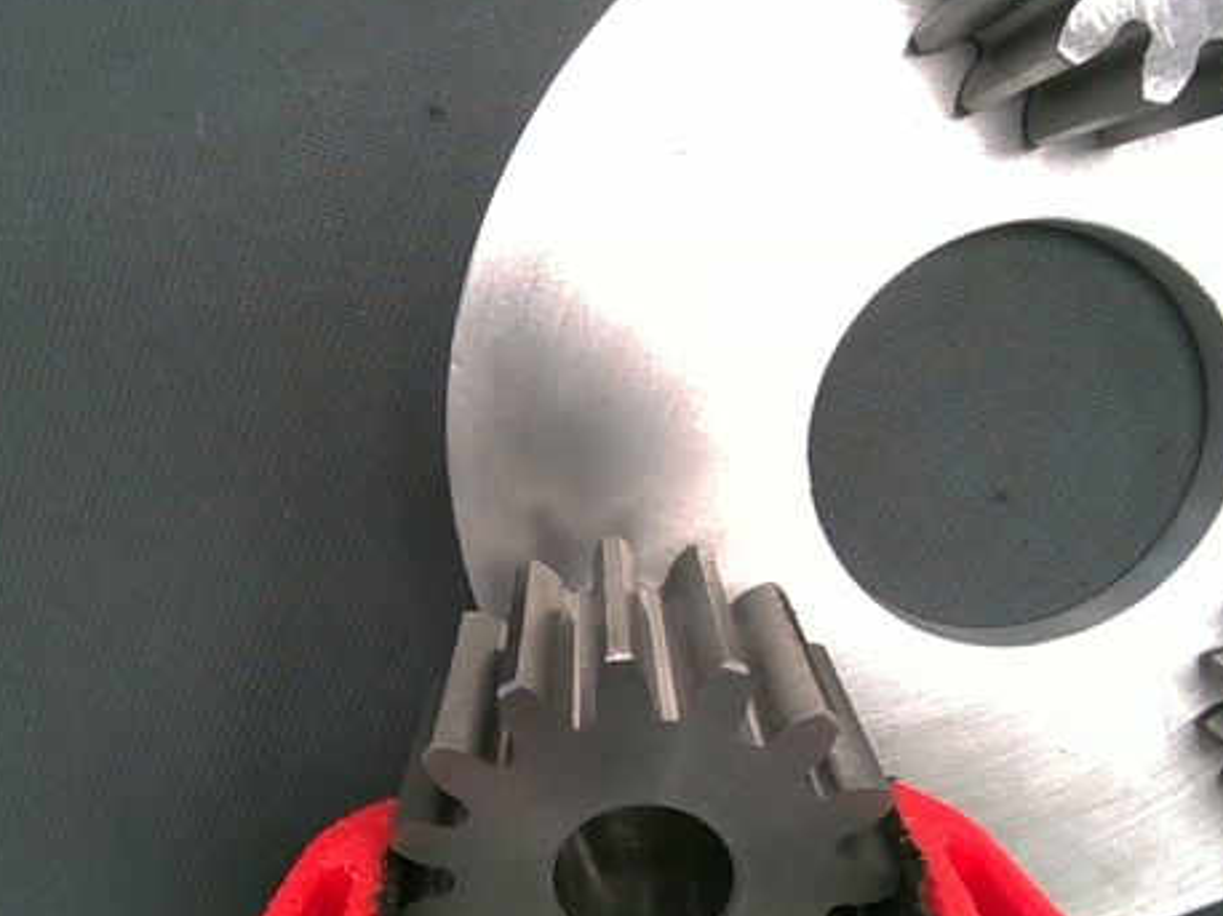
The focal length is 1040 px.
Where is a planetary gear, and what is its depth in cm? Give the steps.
Location: (647, 799)
Edges: (427, 730), (884, 893)
Size in the image = √((884 − 427)² + (893 − 730)²) = 485 px
Real size ≈ 3.9 cm
Distance = focal length × real size ÷ size in the image = 1040 × 3.9 ÷ 485 = 8.4 cm
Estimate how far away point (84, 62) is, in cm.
12.8
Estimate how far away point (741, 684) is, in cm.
7.8
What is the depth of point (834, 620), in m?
0.13
